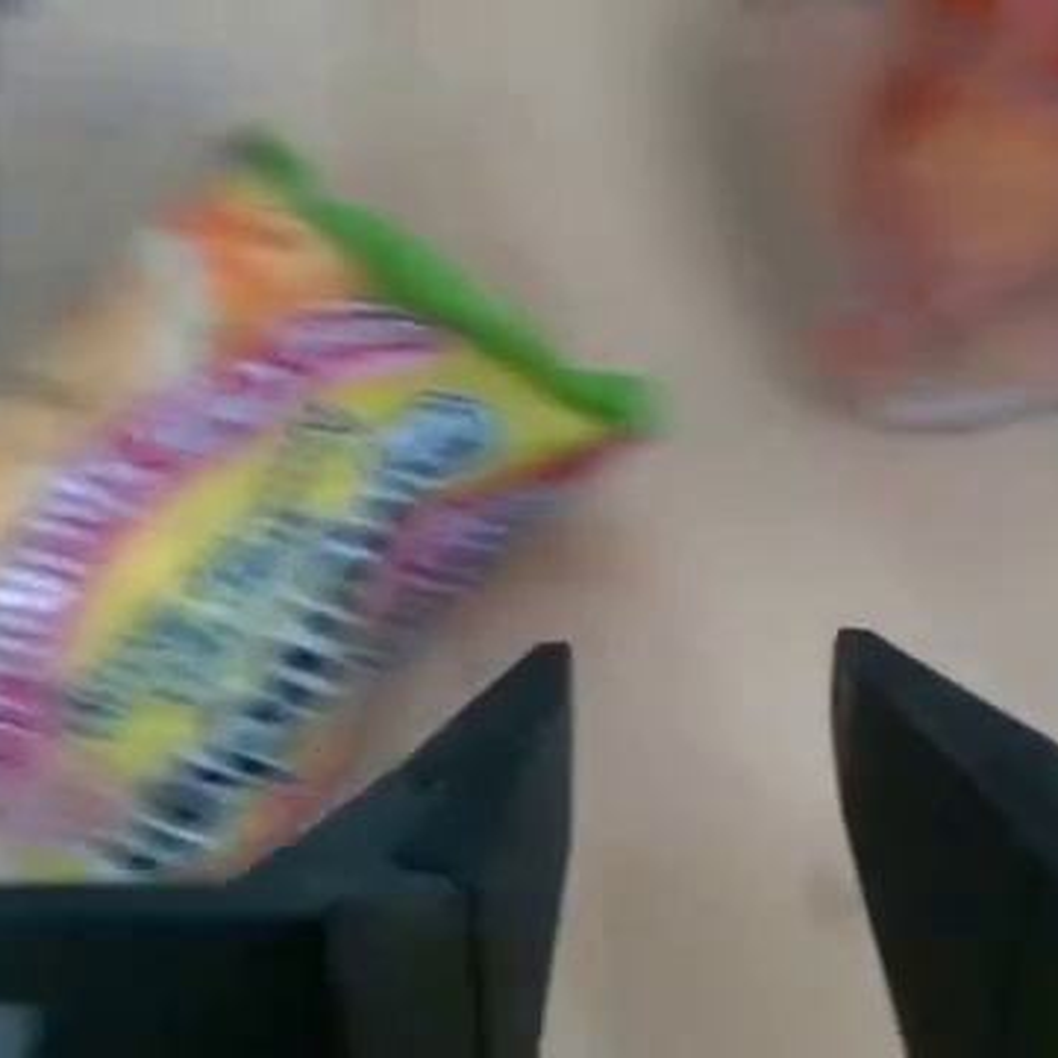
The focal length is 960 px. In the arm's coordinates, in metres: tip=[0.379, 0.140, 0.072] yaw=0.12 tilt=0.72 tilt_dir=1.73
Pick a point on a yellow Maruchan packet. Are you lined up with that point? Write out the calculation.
Yellow Maruchan packet: at (168, 695)
Spot straight below the gripper: (671, 761)
Offset right in the picture: about -0.083 m
Offset up in the picture: about 0.007 m
Picture right, in the arm's axes = (cos(yaw), sin(yaw)) = (cos(0.12), sin(0.12)) = (0.993, 0.120)
Picture up, in the arm's axes = (-sin(yaw), cos(yaw)) = (-0.120, 0.993)
Move = offset right * picture right + offset up * picture up = -0.083 * (0.993, 0.120) + 0.007 * (-0.120, 0.993) = (-0.083, -0.003) m
Goal = tip + move = (0.379, 0.140) + (-0.083, -0.003) = (0.296, 0.137) m
Length of the move = sqrt((-0.083)^2 + (-0.003)^2) = 0.083 m
Lined up (within 0.02 m)? 0.083 >= 0.02, so no
